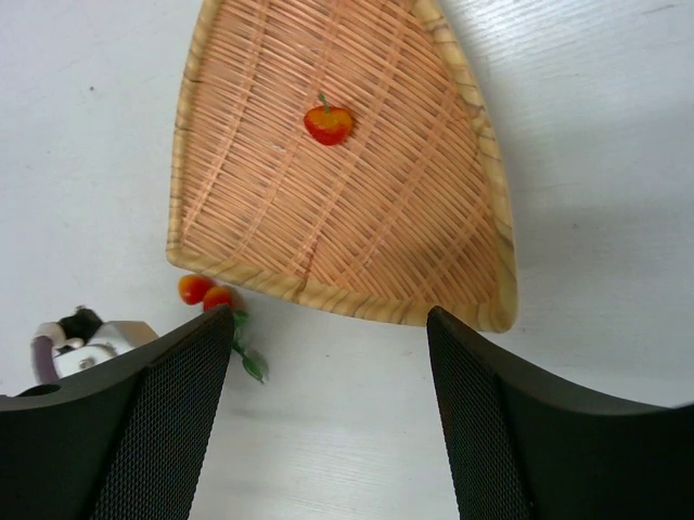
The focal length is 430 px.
**Estimate the camera's range to pixel <66, 269>. Answer in centimeters.**
41.6cm

**Estimate the camera's range to pixel <20, 127>. Answer in centimeters.**
36.1cm

**Estimate the camera's range to pixel <165, 486>. Answer in centimeters.**
9.5cm

**Estimate the camera's range to pixel <460, 424>. Answer in centimeters.**
10.7cm

**Estimate the camera's range to pixel <640, 250>. Answer in centimeters.**
21.1cm

**Estimate the camera's range to pixel <485, 287>. Answer in centimeters.**
19.4cm

**Could you estimate how far pixel <519, 265> is from the camera (centimeters)?**
23.8cm

